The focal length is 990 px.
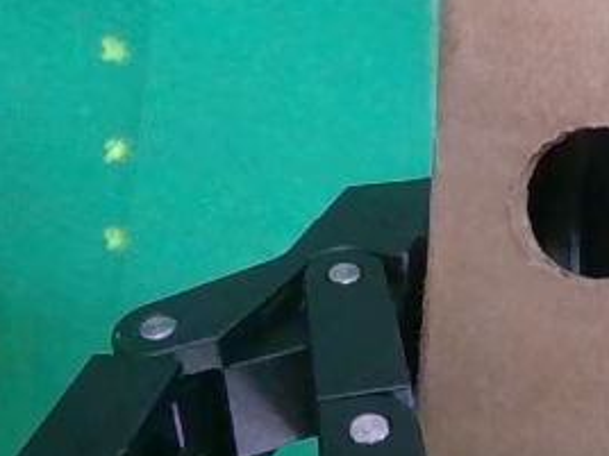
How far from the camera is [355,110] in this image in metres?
0.607

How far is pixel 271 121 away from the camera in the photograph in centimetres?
59.7

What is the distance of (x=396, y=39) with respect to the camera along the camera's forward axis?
0.613m

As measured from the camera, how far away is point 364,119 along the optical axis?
607mm
